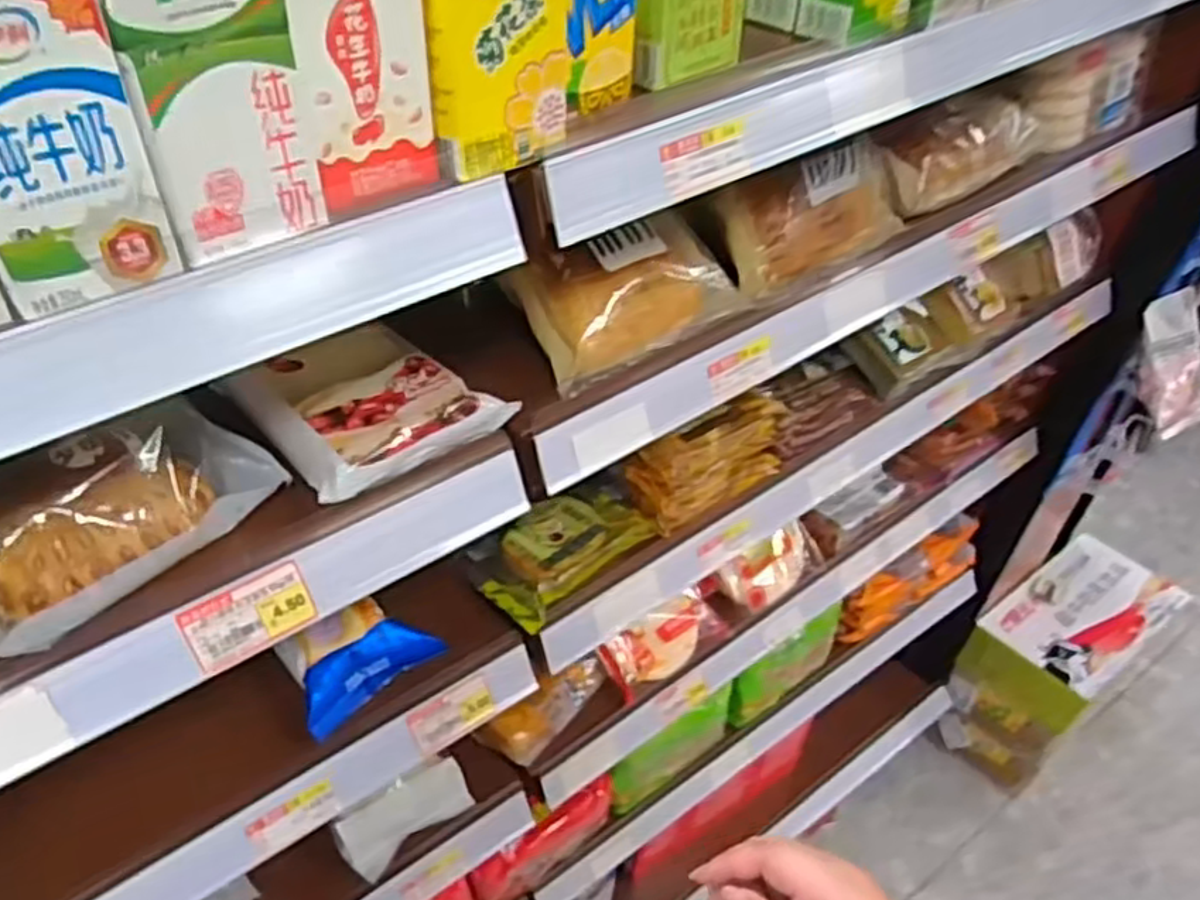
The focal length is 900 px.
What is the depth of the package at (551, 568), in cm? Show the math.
Opposite edges: (491, 603), (624, 495)
Actual size ≈ 14.3 cm
Size in pixels = √((624 − 491)² + (603 − 495)²) = 171 px
Distance from the camera = focal length × actual size / size in pixels = 900 × 14.3 / 171 = 75.3 cm
